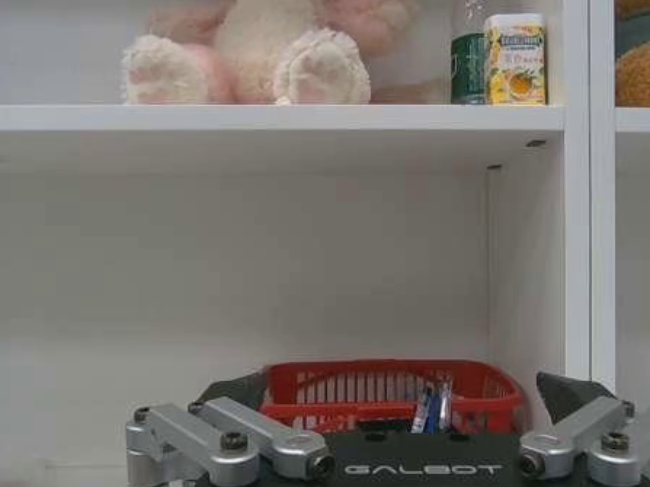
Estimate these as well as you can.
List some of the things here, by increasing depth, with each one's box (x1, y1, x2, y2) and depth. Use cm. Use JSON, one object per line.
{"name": "yellow candy box", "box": [484, 15, 547, 106], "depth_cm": 44.1}
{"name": "red plastic basket", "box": [260, 361, 523, 433], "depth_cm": 63.0}

